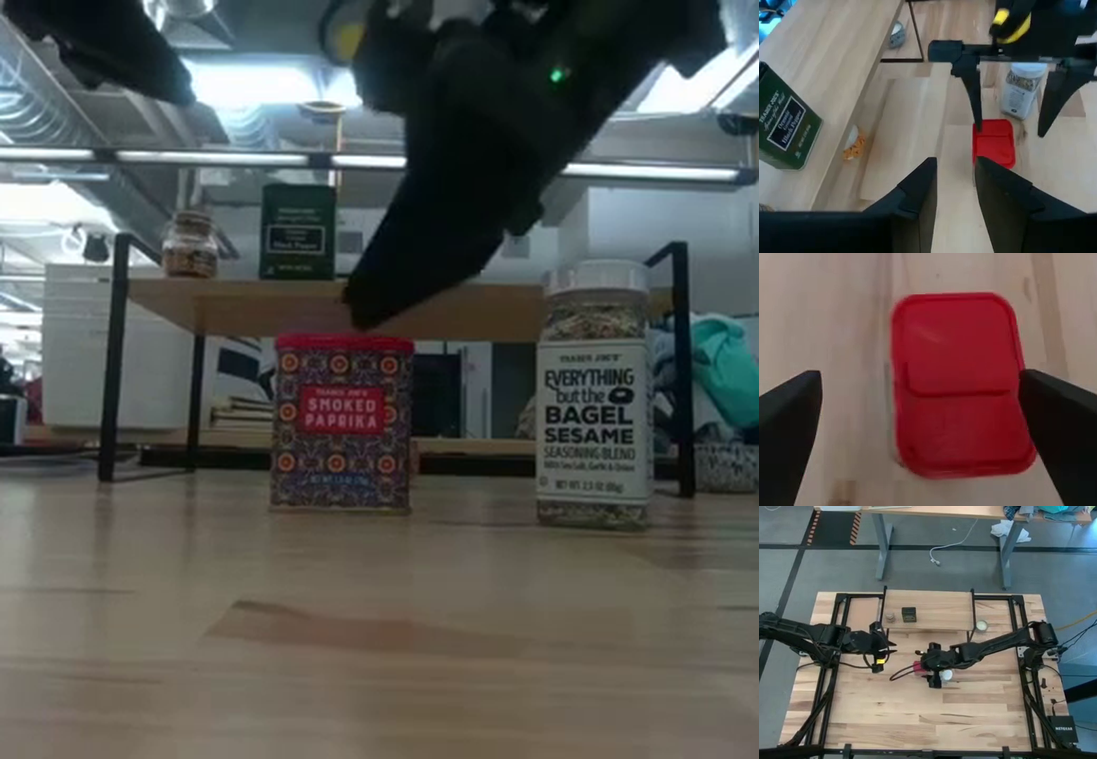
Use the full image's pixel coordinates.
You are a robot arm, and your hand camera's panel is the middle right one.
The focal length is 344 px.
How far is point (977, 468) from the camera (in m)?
0.117
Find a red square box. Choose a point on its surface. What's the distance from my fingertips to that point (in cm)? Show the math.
Where the fingertips would meet: pixel (923, 389), depth ≈ 10.9 cm
Red square box: pixel (958, 380), depth ≈ 11.6 cm
Forward = object depth − fingertip depth = 11.6 − 10.9 = 0.7 cm
Right of the fingertips ≈ 1.2 cm
Down from the fingertips ≈ -0.2 cm
Straight-line distance = √(forward² + right² + down²) = √(0.7² + 1.2² + (-0.2)²) = 1.4 cm
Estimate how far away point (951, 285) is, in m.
0.225
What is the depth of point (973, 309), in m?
0.125
